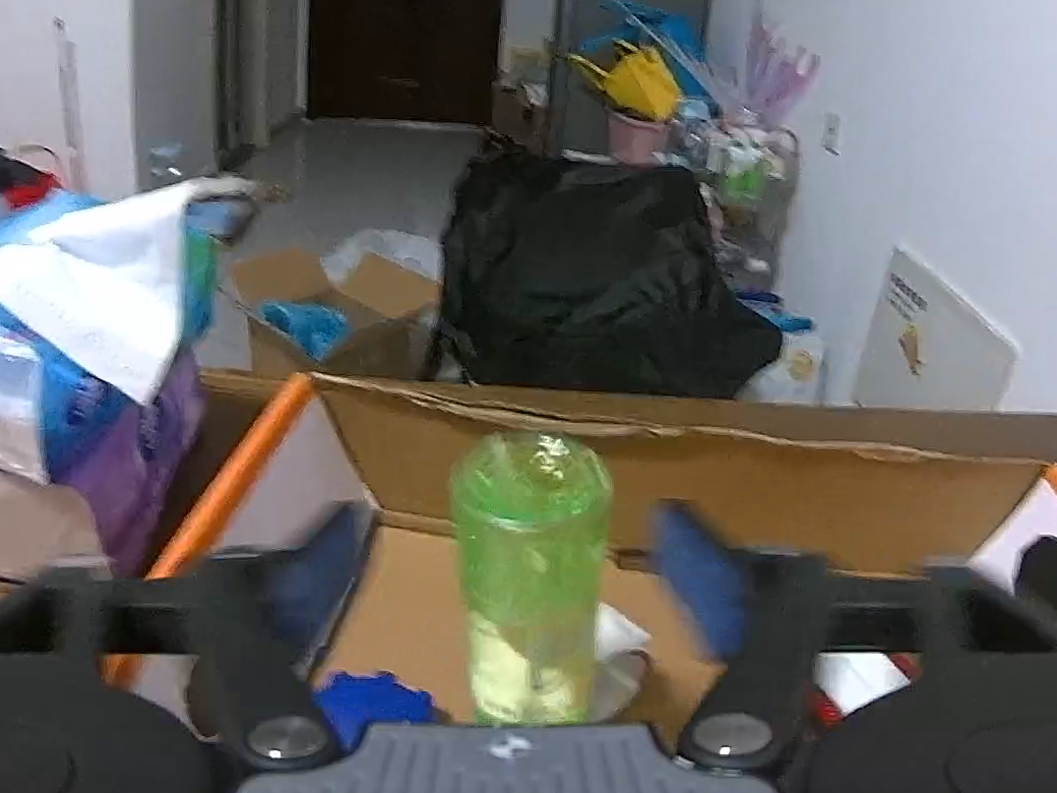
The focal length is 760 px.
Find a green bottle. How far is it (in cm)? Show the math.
Position in the image: (530, 587)
Edges: (458, 577), (602, 577)
Size in the image = 602 − 458 = 144 px
Physical size ≈ 2.6 cm
Depth = focal length × physical size ÷ size in the image = 760 × 2.6 ÷ 144 = 13.7 cm
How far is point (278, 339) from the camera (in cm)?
155.0
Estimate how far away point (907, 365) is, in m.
1.219
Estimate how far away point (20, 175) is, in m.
0.309
